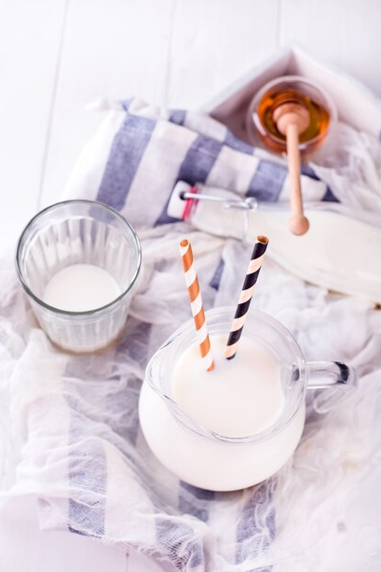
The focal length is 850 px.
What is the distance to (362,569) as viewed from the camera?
0.76 m

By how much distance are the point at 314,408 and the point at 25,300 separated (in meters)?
0.31

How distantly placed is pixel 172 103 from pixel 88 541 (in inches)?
20.8

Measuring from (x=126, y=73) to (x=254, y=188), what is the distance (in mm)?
253

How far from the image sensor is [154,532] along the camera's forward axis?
0.78 metres

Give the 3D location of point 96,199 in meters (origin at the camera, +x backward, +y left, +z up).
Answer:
(-0.90, 0.10, 0.09)

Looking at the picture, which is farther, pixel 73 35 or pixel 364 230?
pixel 73 35

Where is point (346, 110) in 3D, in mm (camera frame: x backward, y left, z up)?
(-991, -181, 204)

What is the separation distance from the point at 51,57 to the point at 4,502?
56 centimetres

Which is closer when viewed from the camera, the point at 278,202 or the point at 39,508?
the point at 39,508

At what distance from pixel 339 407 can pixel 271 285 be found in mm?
147

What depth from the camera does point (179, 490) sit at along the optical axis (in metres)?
0.84

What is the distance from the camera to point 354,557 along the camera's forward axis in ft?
2.53

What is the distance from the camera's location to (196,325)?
0.72 m

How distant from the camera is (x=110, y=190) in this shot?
0.90 metres

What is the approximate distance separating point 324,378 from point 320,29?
0.53 m

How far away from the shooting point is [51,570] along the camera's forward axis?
31.6 inches

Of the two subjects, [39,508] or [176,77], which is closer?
[39,508]

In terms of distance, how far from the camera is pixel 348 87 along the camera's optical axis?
962 mm

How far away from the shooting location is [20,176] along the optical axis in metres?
1.01

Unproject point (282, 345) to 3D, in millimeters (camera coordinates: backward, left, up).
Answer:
(-772, -83, -54)
